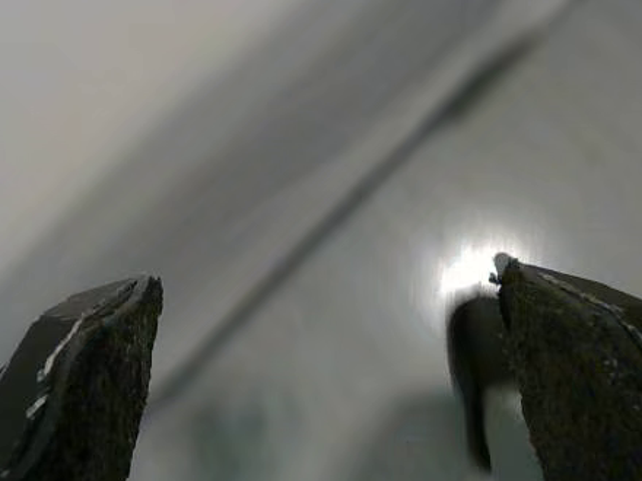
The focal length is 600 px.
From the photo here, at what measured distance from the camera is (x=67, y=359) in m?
0.07

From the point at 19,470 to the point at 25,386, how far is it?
0.01 meters

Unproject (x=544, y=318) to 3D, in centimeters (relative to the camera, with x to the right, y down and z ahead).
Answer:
(3.3, 1.2, 9.1)

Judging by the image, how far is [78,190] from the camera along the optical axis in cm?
24.4

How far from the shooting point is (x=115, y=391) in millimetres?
83

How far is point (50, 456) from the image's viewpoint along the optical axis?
0.06 meters

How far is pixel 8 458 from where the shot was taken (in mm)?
58

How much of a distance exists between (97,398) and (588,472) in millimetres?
64

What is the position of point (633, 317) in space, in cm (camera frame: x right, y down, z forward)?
(3.9, 1.0, 7.7)

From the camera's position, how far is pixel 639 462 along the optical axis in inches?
2.76

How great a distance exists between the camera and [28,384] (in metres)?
0.07

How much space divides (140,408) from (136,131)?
167 millimetres

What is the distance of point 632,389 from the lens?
2.78 inches

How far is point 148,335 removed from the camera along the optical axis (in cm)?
10.4

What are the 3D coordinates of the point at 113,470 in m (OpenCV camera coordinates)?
(-0.030, 0.033, 0.084)

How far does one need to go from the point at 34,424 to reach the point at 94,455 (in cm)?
1.5

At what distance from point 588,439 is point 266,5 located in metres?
0.21
